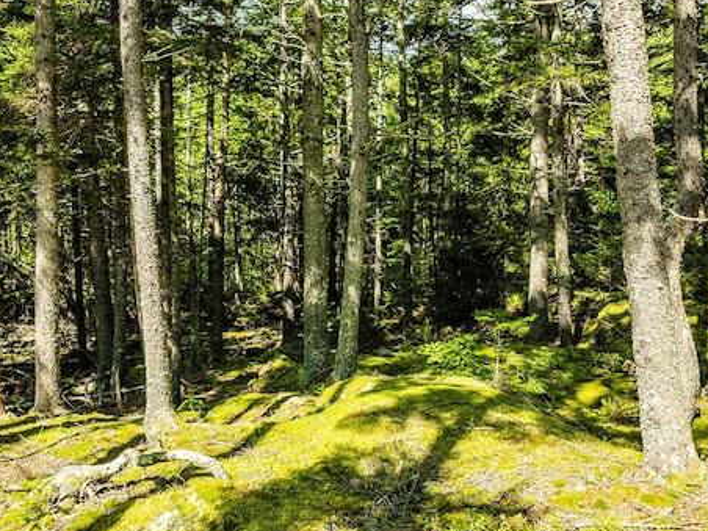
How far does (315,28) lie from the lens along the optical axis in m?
9.94

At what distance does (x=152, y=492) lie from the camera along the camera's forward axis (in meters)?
5.29

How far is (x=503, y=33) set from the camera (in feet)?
51.8

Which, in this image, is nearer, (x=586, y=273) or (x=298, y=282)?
(x=586, y=273)

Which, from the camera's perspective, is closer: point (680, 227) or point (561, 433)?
point (561, 433)

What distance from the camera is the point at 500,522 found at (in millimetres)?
4270

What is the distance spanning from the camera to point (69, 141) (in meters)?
11.5

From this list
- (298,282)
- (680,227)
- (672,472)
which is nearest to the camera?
(672,472)

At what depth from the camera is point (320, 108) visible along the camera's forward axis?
10148 mm

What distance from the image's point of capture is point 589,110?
13.3 meters

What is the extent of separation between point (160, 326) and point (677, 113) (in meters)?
7.45

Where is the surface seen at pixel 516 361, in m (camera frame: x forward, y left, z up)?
(9.10, -2.43, -1.44)

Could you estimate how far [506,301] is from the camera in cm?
1854

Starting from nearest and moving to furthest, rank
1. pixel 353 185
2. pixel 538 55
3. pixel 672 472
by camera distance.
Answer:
pixel 672 472 < pixel 353 185 < pixel 538 55

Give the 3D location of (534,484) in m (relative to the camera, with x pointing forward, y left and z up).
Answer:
(4.76, -1.40, -1.72)

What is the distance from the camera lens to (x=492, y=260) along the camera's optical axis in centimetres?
1918

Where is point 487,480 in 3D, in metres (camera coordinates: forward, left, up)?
(4.99, -1.09, -1.77)

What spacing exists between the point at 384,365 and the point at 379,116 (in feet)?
34.9

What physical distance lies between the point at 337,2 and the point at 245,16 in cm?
350

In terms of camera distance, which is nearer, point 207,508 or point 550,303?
point 207,508

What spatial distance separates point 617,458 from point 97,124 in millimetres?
11677

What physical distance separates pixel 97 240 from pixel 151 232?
7.09 meters

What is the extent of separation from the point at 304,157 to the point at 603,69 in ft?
23.9
